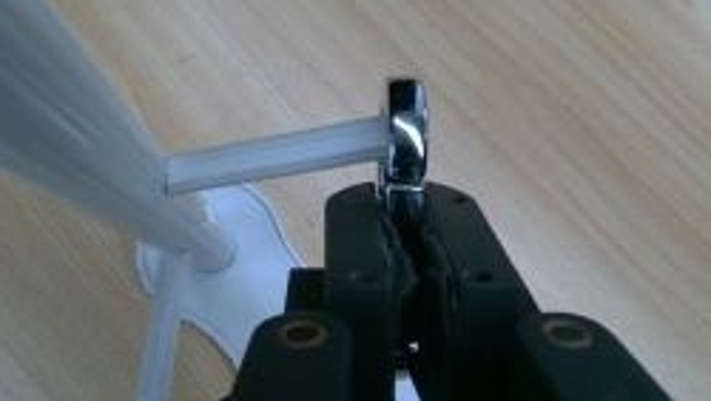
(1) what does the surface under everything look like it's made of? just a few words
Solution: light wood or wood laminate
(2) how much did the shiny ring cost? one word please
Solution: unknown
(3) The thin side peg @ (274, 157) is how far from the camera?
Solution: 98 mm
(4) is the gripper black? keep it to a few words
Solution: yes, it's black
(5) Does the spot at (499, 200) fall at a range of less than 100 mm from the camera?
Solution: no
